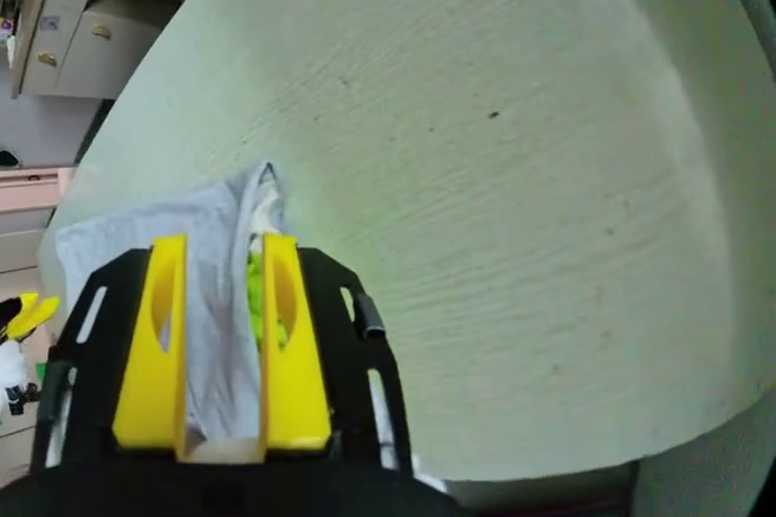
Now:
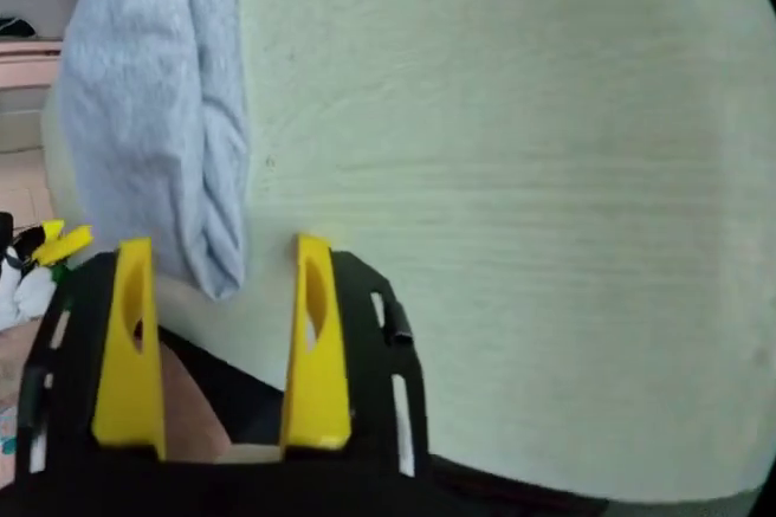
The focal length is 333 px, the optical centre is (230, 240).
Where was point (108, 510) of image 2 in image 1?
on the gripper
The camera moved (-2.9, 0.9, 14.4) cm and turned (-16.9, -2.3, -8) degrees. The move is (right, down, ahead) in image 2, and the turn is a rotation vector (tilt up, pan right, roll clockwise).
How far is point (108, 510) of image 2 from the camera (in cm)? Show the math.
In image 1: it moves with the camera, so can't triangulate
Depth by eye ≈ 4.1 cm
